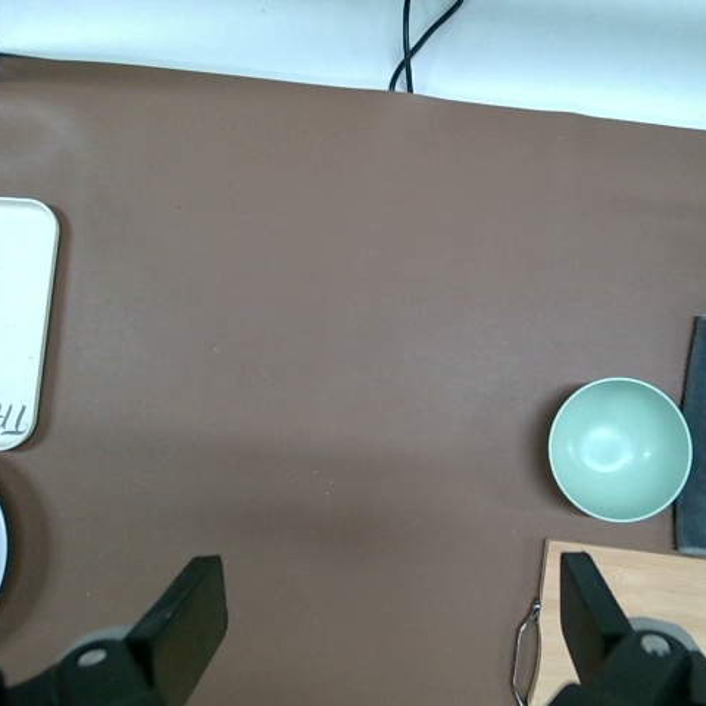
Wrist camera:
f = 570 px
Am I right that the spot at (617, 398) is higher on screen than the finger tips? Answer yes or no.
Yes.

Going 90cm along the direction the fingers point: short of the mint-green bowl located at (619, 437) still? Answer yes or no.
No.

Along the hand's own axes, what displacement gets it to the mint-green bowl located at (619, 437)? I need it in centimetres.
20.2cm right; 6.9cm down; 39.5cm forward.

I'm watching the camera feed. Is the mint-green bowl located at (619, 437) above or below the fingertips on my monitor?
Above.

